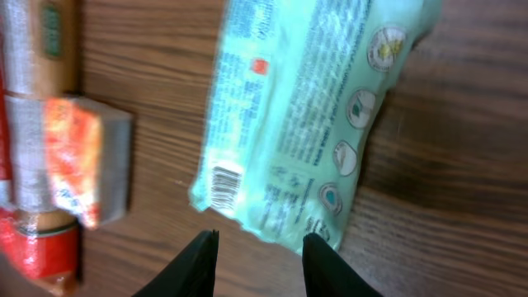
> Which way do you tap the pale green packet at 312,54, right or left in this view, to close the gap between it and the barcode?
left
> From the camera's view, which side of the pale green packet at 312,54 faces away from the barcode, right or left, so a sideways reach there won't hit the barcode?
right
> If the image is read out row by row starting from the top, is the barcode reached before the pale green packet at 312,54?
no
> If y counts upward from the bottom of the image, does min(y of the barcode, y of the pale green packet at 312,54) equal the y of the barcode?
yes
